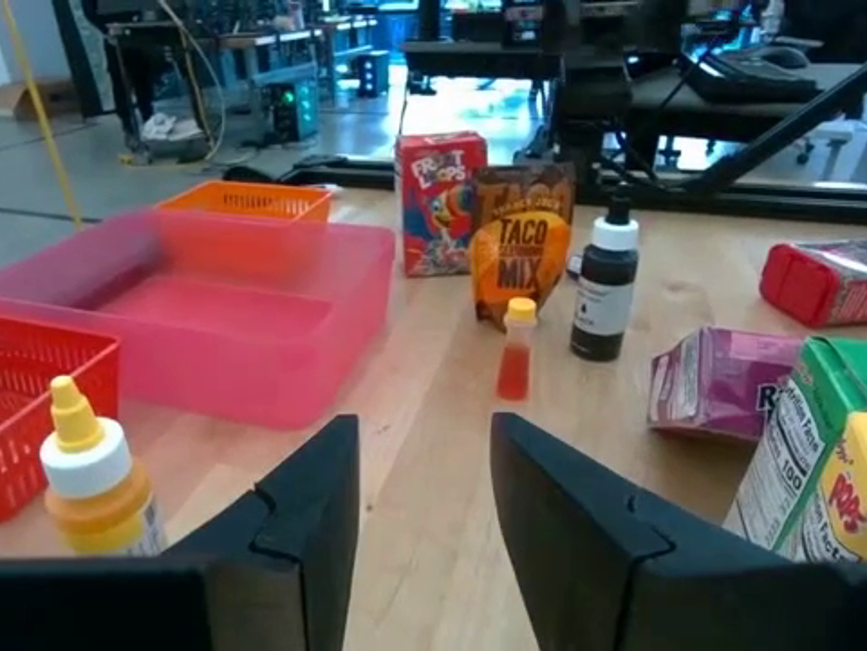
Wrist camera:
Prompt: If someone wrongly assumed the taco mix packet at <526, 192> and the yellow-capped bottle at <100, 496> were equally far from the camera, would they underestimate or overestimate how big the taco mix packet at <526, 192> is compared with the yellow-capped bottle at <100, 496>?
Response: underestimate

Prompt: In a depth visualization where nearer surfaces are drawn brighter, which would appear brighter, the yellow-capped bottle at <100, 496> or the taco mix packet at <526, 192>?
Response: the yellow-capped bottle

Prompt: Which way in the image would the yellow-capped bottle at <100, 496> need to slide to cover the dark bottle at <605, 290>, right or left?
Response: right

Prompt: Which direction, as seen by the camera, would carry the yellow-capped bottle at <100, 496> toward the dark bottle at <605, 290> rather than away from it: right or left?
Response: right

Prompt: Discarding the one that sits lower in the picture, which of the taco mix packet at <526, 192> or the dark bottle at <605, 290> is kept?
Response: the taco mix packet

